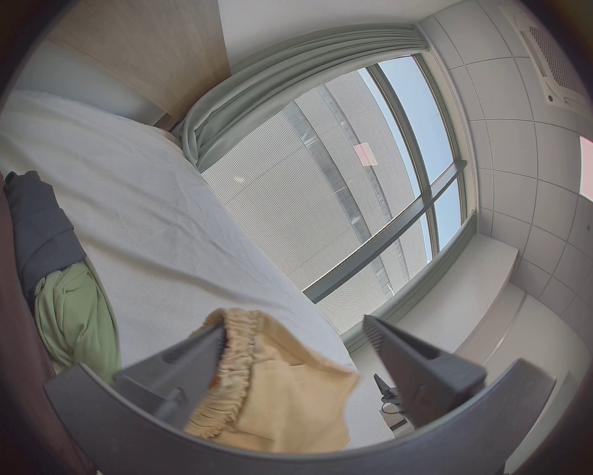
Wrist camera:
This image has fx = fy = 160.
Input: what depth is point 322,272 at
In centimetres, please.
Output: 142.4 cm
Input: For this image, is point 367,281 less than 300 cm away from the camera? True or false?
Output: True
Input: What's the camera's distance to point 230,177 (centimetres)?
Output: 96.6 cm
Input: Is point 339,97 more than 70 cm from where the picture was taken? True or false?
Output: True
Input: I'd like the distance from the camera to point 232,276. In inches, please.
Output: 18.6 in
